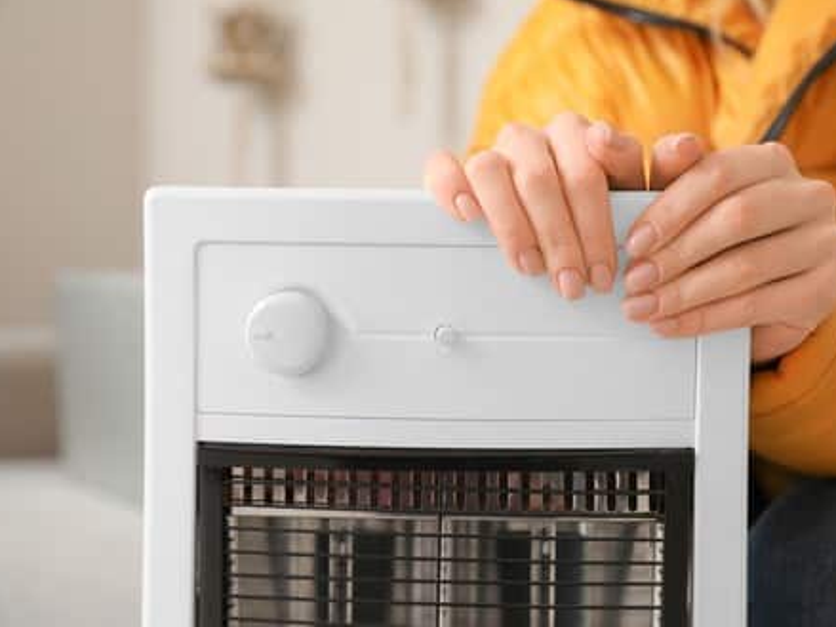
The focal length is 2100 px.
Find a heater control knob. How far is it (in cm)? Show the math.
Location: (288, 332)
Endpoints: (271, 370), (307, 292)
Span in the image = √((307 − 271)² + (370 − 292)²) = 86 px
True span ≈ 3.8 cm
Distance = focal length × true span ÷ span in the image = 2100 × 3.8 ÷ 86 = 92.8 cm
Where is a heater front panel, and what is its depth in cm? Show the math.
Location: (429, 340)
Endpoints: (200, 313), (692, 370)
Span in the image = √((692 − 200)² + (370 − 313)²) = 495 px
True span ≈ 22.0 cm
Distance = focal length × true span ÷ span in the image = 2100 × 22.0 ÷ 495 = 93.3 cm
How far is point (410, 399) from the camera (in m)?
0.932
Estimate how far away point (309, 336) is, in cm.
92.1
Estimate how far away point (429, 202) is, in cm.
92.0
